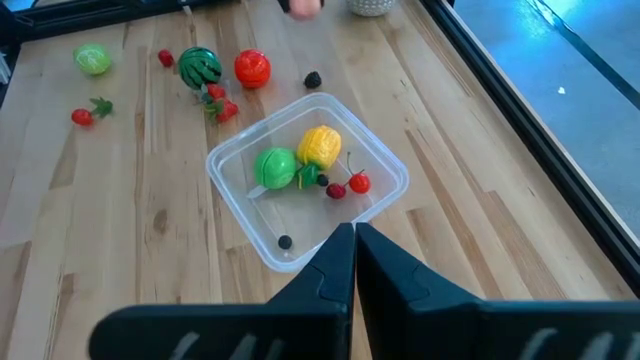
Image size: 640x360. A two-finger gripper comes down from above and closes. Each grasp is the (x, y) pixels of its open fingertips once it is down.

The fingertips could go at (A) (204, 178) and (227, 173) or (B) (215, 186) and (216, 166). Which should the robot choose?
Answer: A

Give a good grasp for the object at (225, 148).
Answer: [[220, 140], [248, 155]]

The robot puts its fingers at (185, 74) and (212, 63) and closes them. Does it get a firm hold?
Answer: No

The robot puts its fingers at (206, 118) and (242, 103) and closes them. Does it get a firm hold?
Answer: No

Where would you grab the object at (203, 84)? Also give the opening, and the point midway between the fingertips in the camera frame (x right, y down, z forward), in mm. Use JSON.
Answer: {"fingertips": [[180, 82], [225, 71]], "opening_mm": 69, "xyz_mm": [-179, -156, 480]}

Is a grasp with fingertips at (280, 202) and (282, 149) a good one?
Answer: Yes

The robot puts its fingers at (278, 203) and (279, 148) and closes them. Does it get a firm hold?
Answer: Yes

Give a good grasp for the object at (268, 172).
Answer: [[280, 146], [286, 204]]

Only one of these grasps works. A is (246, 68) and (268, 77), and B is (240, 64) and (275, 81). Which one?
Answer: B

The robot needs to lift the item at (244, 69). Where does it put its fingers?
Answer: [[230, 81], [278, 69]]

